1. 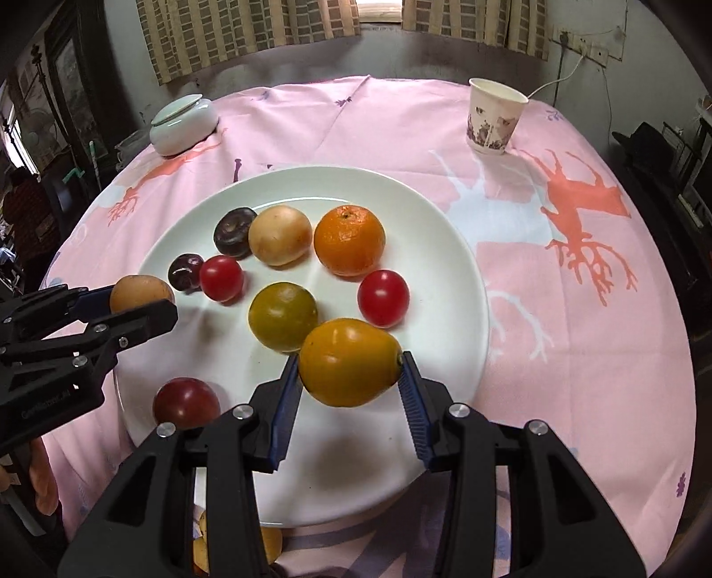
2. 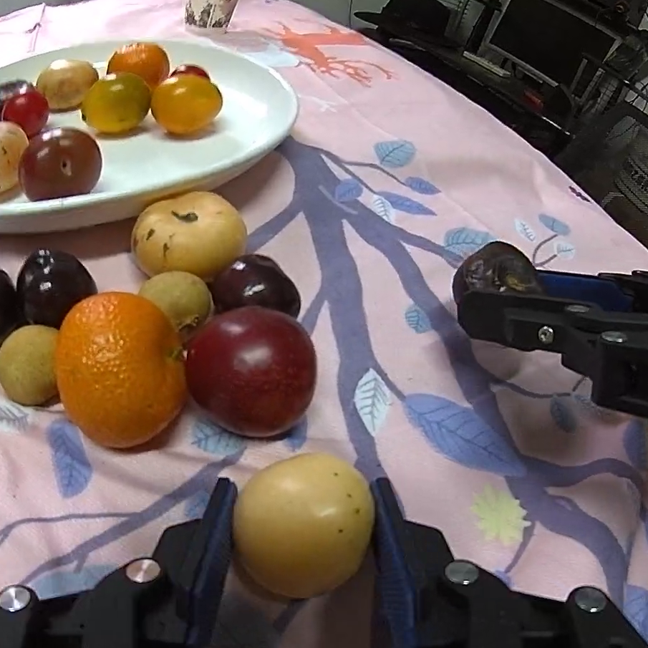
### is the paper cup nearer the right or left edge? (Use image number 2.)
left

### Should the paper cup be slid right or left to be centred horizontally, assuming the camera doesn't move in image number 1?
left

